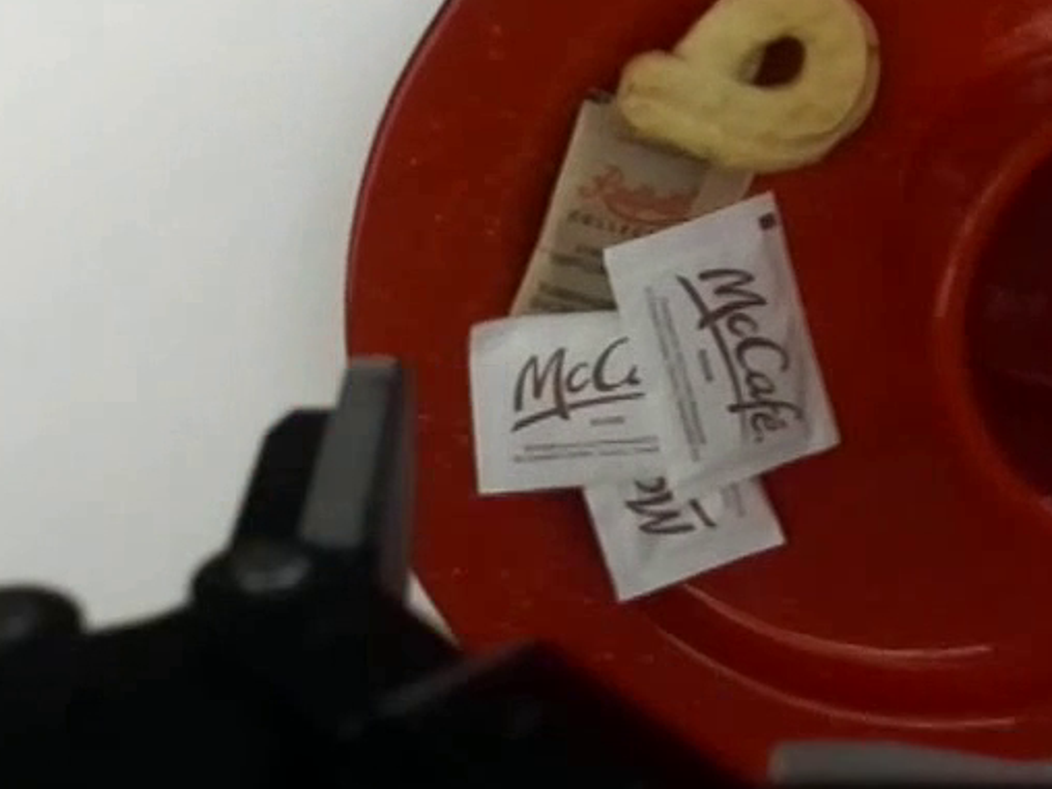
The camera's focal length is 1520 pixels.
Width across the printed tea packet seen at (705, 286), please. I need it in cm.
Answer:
Roughly 3.8 cm.
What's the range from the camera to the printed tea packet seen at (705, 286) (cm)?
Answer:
That's 34.3 cm.
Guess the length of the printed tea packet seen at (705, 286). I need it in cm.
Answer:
Estimated 6.0 cm.
